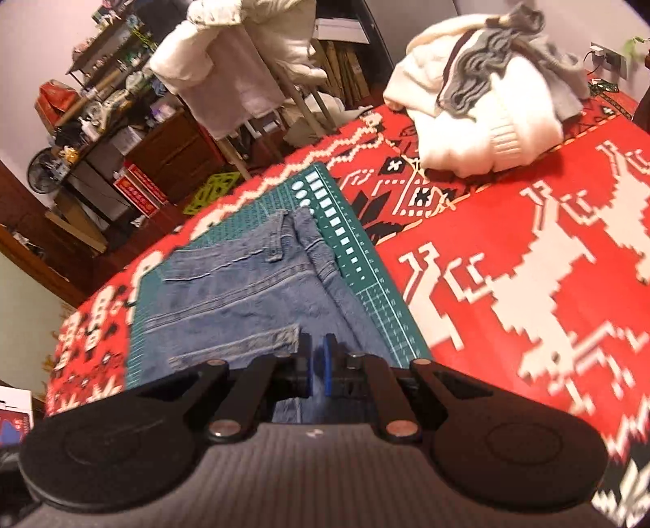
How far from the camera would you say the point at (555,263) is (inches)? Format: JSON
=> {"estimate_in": 5.8}
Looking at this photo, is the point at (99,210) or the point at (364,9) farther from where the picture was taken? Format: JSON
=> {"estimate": "point at (99,210)"}
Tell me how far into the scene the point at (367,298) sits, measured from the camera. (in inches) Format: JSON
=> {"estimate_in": 7.9}
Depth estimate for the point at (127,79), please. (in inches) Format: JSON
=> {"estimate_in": 47.1}
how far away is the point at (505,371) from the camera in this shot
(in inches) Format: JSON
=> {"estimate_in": 5.2}
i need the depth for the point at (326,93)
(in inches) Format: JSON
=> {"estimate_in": 54.1}
